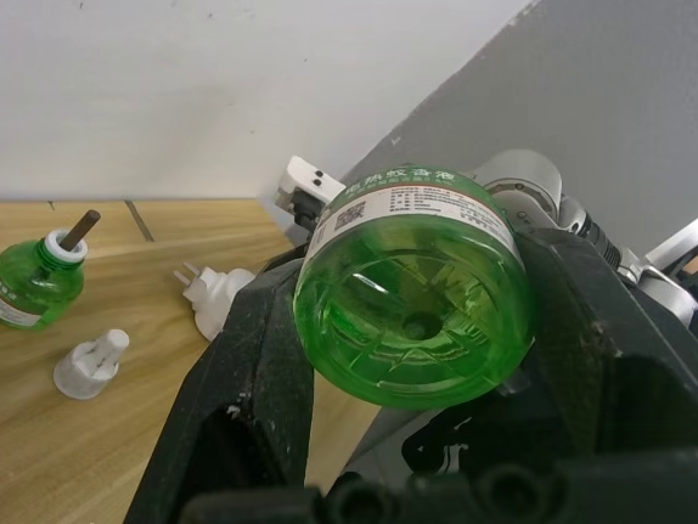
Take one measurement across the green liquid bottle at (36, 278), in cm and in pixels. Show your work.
Physical size ≈ 5.0 cm
Opposite edges: (1, 323), (61, 246)
Size in the image = √((61 - 1)² + (323 - 246)²) = 98 px
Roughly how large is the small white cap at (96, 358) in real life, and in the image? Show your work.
Physical size ≈ 4.2 cm
Opposite edges: (63, 392), (123, 332)
Size in the image = √((123 - 63)² + (392 - 332)²) = 85 px
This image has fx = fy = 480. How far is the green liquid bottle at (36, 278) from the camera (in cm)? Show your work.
Depth = focal length × physical size / size in the image = 480 × 5.0 / 98 = 24.5 cm
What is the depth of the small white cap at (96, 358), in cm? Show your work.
Depth = focal length × physical size / size in the image = 480 × 4.2 / 85 = 23.7 cm
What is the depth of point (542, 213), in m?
0.265
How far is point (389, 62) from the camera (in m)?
0.500
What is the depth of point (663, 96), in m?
0.605
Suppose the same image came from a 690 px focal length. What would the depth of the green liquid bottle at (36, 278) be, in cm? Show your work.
Depth = focal length × physical size / size in the image = 690 × 5.0 / 98 = 35.2 cm
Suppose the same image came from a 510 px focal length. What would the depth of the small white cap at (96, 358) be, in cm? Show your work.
Depth = focal length × physical size / size in the image = 510 × 4.2 / 85 = 25.2 cm
